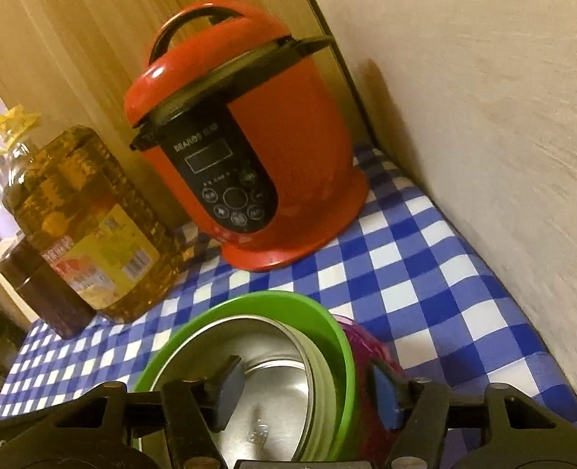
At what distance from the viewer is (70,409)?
6.7 cm

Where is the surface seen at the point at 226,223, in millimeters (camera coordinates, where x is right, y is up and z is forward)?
(-62, 12, 351)

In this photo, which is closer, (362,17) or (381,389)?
(381,389)

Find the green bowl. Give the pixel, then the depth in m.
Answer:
[334, 330], 0.146 m

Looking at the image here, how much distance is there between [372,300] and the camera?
28.9 cm

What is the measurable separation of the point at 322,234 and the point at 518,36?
0.288m

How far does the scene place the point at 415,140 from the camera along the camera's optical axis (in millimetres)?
341

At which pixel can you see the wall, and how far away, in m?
(540, 141), 0.128 m

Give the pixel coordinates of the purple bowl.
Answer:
(371, 345)

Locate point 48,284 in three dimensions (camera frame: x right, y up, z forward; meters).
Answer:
(-0.411, -0.071, 0.498)

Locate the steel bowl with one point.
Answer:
[271,377]

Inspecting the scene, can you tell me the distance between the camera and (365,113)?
51.0 centimetres

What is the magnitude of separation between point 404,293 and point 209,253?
30.1 cm

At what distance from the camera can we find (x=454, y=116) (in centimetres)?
21.8

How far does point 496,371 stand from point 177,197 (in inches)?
13.73

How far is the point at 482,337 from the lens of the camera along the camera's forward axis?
0.208 metres

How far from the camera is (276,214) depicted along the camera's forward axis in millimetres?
343

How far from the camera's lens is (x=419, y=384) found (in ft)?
0.289

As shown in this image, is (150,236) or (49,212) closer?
(49,212)

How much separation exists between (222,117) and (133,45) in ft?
0.981

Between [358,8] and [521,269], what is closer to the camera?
[521,269]
